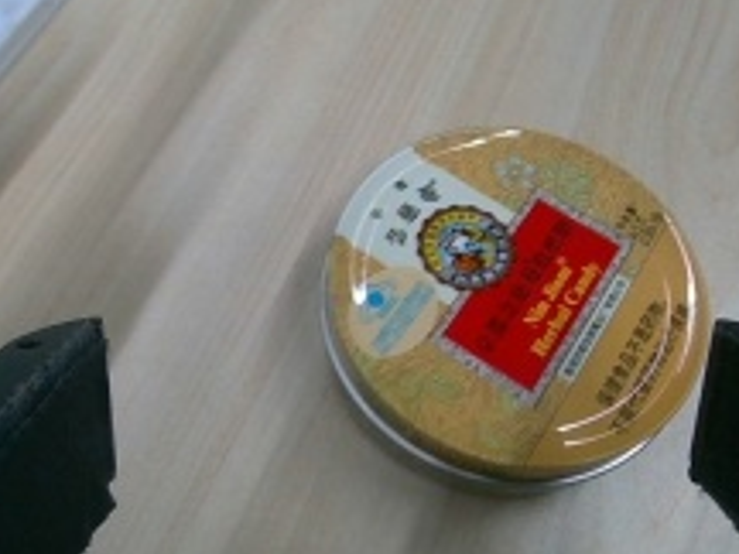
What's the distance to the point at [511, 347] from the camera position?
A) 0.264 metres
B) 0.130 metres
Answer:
B)
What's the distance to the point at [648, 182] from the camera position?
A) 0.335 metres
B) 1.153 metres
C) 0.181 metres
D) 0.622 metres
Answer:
C)
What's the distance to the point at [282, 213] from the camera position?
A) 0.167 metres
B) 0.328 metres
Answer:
A)
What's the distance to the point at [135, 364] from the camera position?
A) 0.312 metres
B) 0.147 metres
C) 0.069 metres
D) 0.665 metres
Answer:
B)
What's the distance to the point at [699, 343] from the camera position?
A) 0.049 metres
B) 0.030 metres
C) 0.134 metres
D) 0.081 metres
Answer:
C)
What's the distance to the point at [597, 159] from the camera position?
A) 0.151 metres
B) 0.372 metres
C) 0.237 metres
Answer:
A)
